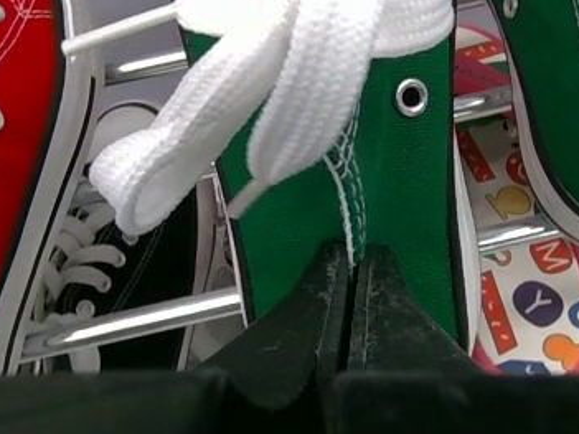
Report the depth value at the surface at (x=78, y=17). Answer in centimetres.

approximately 26.2 centimetres

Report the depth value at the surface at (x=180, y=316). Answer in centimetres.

approximately 23.4 centimetres

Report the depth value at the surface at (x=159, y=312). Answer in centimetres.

approximately 23.4 centimetres

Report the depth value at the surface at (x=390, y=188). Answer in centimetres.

approximately 13.5 centimetres

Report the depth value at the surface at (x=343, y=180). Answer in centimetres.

approximately 13.0 centimetres

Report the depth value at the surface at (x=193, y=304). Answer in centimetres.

approximately 23.4 centimetres

